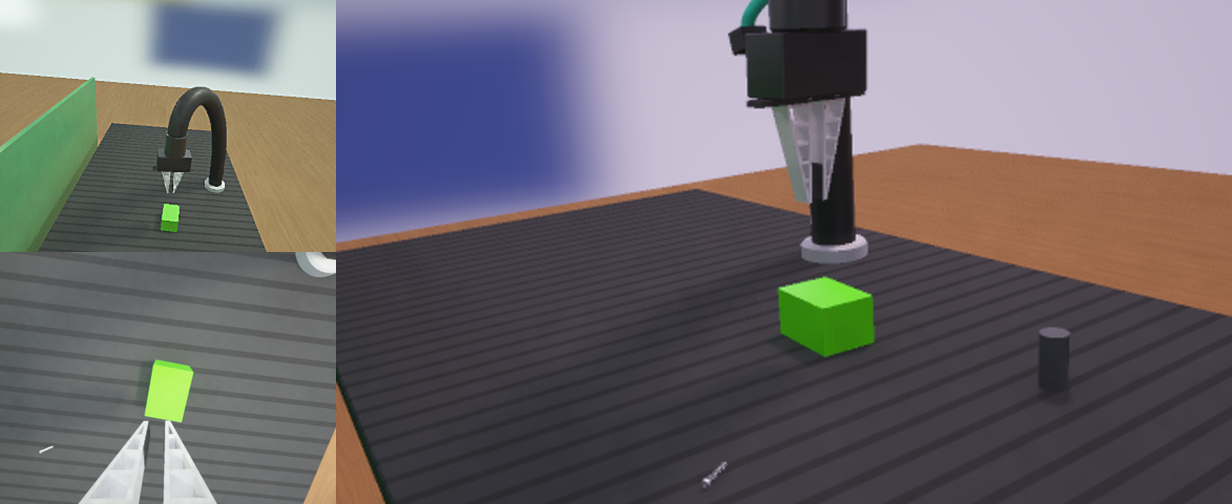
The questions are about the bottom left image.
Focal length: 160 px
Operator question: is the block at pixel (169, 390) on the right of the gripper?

Yes.

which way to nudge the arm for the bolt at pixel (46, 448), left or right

For the bolt at pixel (46, 448), it's left.

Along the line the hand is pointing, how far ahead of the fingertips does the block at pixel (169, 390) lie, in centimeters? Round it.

Still 9 cm.

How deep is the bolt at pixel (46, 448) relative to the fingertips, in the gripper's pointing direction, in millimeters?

134 mm.

